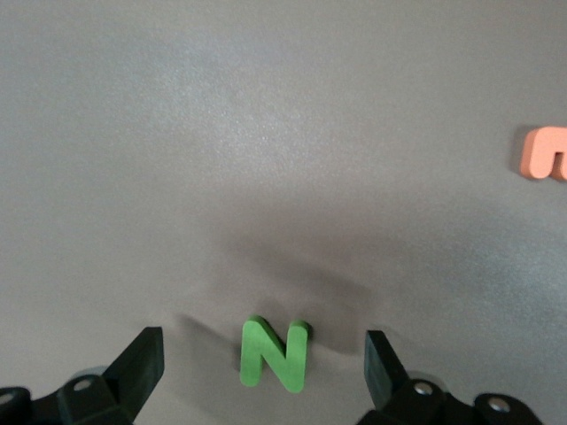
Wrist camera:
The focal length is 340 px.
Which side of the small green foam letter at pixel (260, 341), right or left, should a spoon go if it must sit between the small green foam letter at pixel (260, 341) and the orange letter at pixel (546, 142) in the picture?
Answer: Right.
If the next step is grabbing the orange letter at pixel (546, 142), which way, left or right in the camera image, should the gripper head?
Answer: Right.
